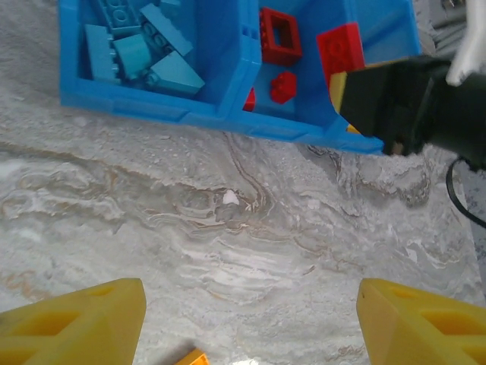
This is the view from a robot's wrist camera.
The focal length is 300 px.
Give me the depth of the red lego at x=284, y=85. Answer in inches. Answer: 15.6 inches
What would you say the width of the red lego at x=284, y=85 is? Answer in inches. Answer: 1.3 inches
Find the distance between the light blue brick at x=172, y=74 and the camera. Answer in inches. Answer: 12.5 inches
